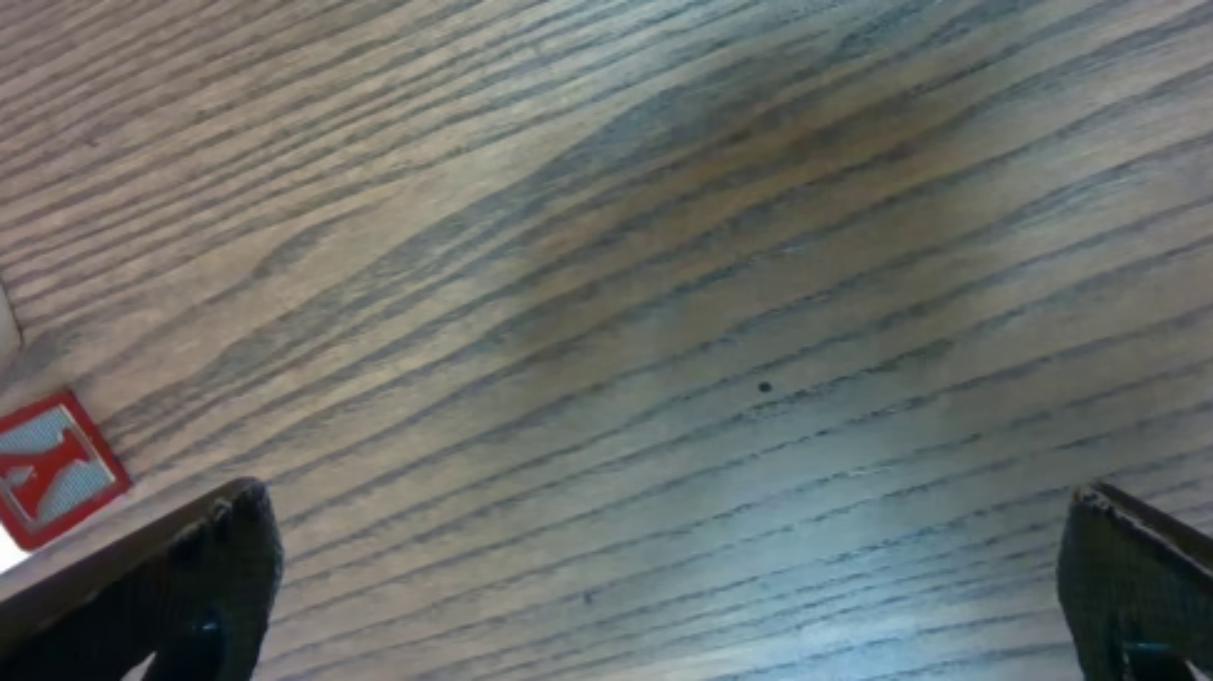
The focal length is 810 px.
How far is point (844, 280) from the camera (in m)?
0.159
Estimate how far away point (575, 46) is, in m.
0.159
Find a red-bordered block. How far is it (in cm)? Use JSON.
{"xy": [36, 457], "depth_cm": 18.2}
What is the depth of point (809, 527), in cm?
17.1
